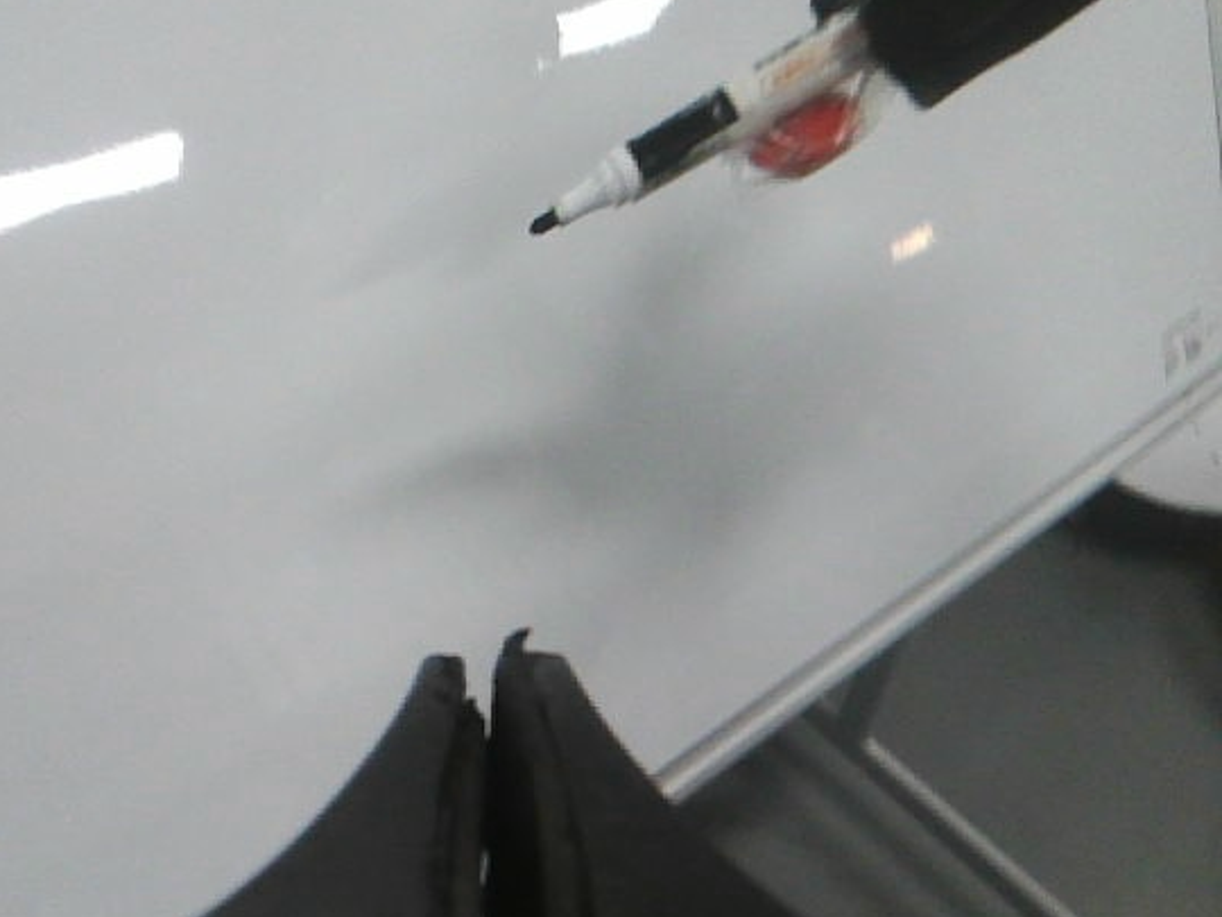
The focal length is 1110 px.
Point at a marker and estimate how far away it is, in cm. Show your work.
Location: (736, 112)
Opposite edges: (683, 107), (712, 155)
Apparent size = √((712 − 683)² + (155 − 107)²) = 56 px
Physical size ≈ 1.4 cm
Distance from the camera = focal length × physical size ÷ apparent size = 1110 × 1.4 ÷ 56 = 27.8 cm
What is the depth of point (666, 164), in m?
0.280
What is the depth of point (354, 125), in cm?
35.6
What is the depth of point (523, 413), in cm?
40.1
